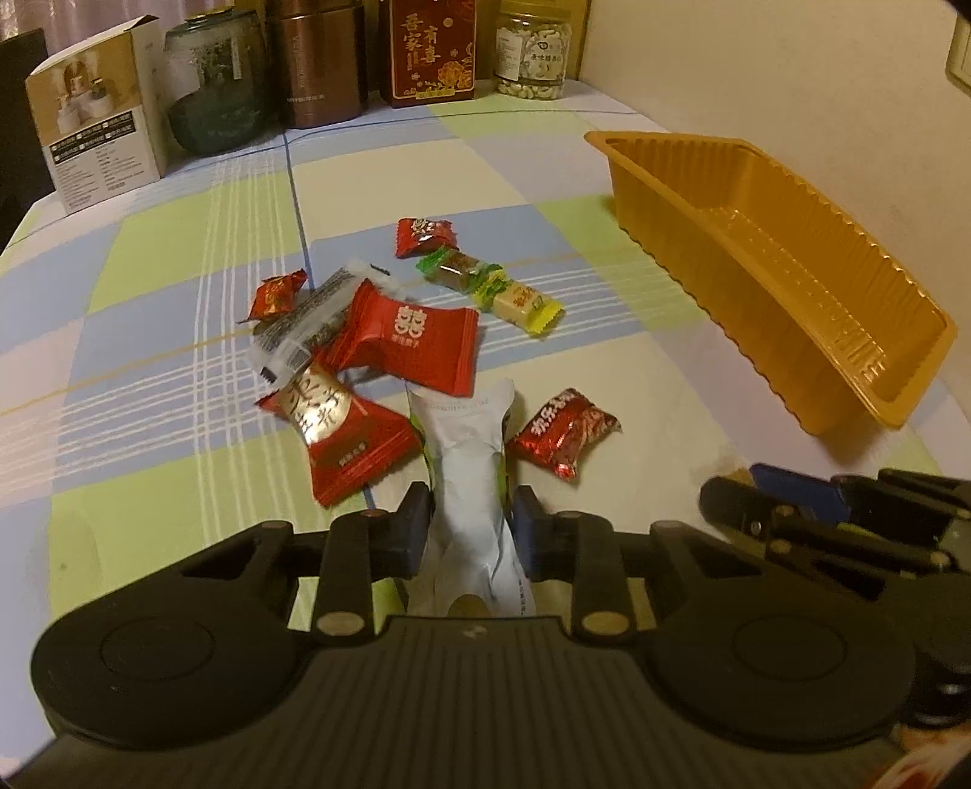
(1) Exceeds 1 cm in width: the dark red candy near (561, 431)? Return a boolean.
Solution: true
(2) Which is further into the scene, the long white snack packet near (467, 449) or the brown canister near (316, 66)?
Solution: the brown canister
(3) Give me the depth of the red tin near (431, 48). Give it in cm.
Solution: about 41.2 cm
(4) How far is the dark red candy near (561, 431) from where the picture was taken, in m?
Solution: about 0.190 m
